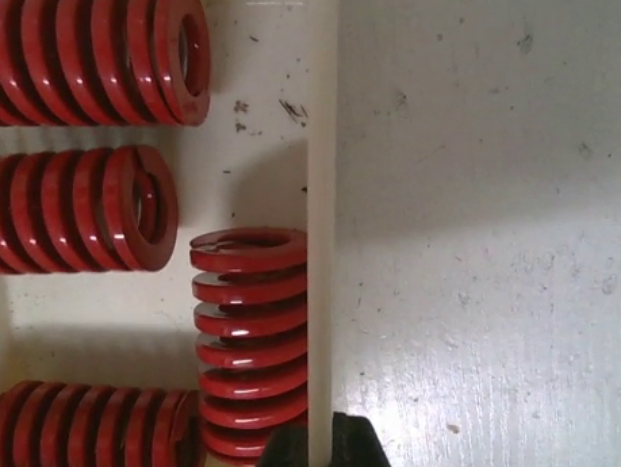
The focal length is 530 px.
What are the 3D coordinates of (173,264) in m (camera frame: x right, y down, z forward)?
(-0.037, 0.008, 0.142)

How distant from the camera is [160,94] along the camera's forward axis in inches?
4.43

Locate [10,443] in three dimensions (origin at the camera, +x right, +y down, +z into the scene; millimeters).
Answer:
(-76, 53, 128)

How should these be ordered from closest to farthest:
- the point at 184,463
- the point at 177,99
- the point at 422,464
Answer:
1. the point at 422,464
2. the point at 177,99
3. the point at 184,463

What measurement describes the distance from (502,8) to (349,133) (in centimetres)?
4.5

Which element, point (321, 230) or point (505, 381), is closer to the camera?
point (321, 230)

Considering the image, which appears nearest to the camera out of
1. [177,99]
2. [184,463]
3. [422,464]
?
[422,464]

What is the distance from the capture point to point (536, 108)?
12.7cm

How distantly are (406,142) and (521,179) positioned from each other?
1.17 inches

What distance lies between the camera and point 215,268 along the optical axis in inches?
4.52

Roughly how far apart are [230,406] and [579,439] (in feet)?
0.32

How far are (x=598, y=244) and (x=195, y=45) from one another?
10.9 cm

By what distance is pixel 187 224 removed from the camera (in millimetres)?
140

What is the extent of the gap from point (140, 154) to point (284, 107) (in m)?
0.04

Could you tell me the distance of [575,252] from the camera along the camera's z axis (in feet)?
0.43

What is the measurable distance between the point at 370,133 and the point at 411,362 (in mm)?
62

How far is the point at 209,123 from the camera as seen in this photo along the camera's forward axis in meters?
0.14

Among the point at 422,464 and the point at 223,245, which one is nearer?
the point at 422,464

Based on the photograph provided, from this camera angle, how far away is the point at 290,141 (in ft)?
0.44

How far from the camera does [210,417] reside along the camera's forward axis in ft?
0.39

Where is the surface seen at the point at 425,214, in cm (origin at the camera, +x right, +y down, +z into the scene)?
(2.9, -0.5, 13.4)

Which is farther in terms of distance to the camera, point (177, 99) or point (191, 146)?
point (191, 146)

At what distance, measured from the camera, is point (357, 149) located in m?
0.13
